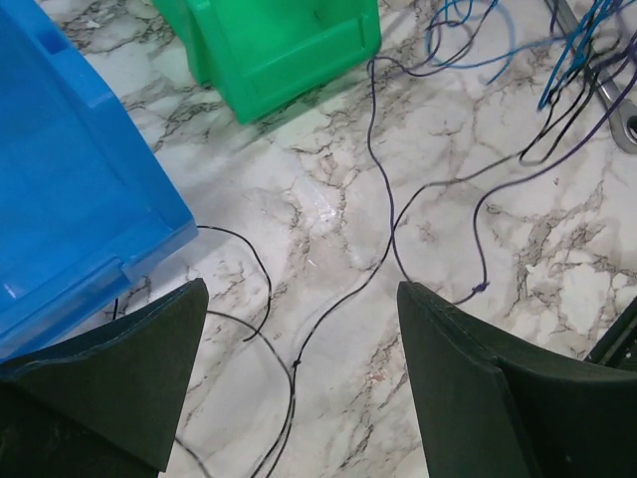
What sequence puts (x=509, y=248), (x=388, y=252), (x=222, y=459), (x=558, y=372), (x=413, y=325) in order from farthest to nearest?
(x=509, y=248), (x=388, y=252), (x=222, y=459), (x=413, y=325), (x=558, y=372)

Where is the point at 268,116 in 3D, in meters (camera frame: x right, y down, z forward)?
(-0.038, -0.091, 0.278)

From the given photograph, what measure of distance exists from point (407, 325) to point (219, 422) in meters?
0.139

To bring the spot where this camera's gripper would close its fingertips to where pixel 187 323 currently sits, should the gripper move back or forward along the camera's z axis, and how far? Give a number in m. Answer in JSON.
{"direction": "back", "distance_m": 0.026}

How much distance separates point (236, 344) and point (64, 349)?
0.155m

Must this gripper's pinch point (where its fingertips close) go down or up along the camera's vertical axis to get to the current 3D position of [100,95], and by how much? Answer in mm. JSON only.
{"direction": "up", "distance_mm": 72}

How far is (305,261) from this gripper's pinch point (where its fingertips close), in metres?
0.106

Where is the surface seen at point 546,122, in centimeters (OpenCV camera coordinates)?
(19.4, -10.4, 33.2)

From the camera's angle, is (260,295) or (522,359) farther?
(260,295)

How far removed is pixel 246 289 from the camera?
24.2 cm

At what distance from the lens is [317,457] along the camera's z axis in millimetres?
225

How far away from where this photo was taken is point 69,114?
244 millimetres

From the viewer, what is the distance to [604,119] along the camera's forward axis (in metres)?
0.346

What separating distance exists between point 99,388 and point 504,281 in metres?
0.272

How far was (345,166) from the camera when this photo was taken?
0.280m

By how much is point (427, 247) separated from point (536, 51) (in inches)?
9.06

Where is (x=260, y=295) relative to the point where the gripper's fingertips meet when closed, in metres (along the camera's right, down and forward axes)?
(-0.032, 0.013, 0.094)

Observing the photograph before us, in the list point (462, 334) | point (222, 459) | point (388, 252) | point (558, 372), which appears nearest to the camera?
point (558, 372)

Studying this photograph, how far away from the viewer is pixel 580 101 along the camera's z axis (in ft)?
1.141

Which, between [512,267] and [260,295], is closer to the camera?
[260,295]

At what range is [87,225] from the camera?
229 millimetres

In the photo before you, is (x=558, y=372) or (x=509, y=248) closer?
(x=558, y=372)

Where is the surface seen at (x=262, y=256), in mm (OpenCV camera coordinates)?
(-38, 8, 250)

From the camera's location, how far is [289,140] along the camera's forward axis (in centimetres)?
27.6

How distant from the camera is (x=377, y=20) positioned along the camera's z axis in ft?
0.865

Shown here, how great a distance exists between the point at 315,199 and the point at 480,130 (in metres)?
0.154

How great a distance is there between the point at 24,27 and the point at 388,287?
0.733 ft
